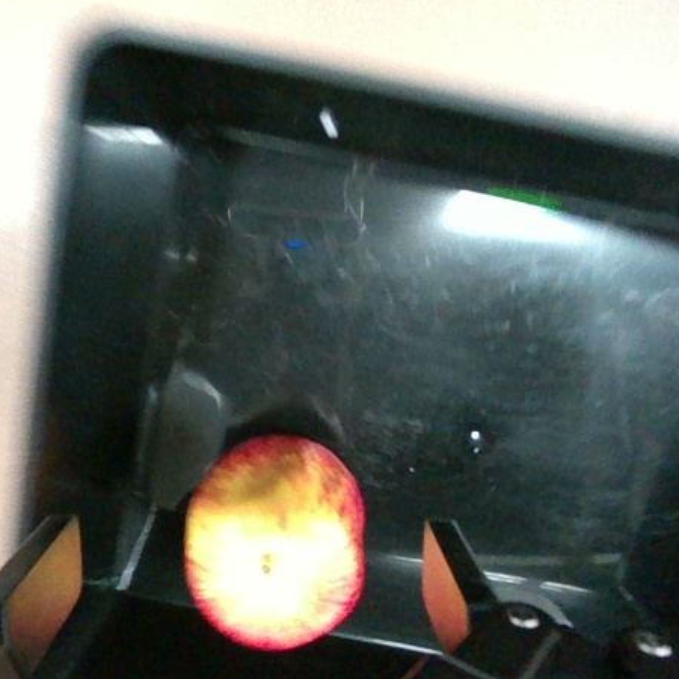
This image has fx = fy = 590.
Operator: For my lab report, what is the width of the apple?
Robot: about 2.5in
